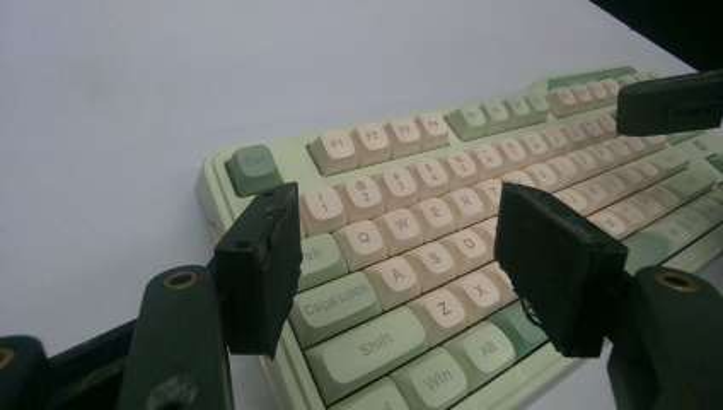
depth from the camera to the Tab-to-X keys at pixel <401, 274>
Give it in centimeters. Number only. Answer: 14.1
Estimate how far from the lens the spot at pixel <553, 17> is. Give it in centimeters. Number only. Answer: 44.4
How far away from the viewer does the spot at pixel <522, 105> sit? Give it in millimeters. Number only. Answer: 223
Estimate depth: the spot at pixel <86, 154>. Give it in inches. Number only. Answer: 7.1
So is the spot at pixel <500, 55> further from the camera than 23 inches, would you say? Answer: no
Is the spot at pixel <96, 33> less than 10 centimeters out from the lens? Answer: no
